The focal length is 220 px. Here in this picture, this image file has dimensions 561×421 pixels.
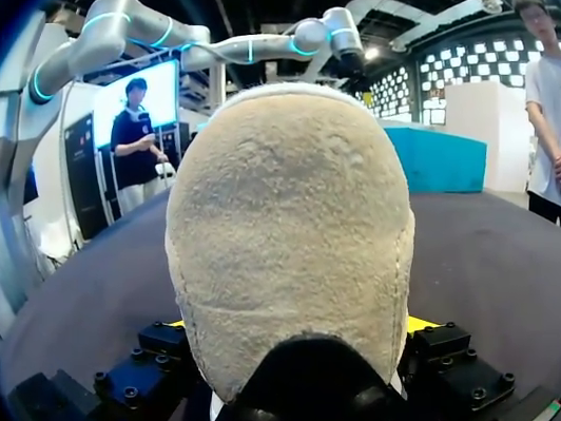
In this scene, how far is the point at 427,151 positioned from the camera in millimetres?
377

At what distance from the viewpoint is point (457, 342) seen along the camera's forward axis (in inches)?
1.94

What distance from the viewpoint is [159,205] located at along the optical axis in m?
0.497

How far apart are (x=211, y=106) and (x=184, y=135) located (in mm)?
1527

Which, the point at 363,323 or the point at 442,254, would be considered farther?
the point at 442,254

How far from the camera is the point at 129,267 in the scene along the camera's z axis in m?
0.216

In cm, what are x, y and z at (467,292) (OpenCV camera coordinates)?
(15.0, 6.3, 12.3)

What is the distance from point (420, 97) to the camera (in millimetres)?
4524

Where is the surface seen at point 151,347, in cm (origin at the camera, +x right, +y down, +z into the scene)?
(-5.2, 5.1, 6.3)

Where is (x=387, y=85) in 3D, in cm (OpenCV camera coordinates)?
(308.6, -390.5, 542.7)

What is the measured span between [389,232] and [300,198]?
2.3 centimetres

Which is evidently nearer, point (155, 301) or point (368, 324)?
point (368, 324)

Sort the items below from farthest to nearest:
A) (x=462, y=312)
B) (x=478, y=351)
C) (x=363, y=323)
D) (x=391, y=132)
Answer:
(x=391, y=132)
(x=462, y=312)
(x=478, y=351)
(x=363, y=323)

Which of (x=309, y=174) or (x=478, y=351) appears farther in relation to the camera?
(x=478, y=351)

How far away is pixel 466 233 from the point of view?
21.7 cm

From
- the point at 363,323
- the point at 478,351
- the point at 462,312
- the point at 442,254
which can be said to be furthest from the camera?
the point at 442,254

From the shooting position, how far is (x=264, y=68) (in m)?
5.902

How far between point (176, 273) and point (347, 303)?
0.045 m

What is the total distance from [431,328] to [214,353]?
0.080m

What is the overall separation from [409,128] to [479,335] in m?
0.389

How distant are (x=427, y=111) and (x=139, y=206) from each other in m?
6.254

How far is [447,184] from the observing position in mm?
406

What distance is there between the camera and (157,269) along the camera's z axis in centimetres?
21.0
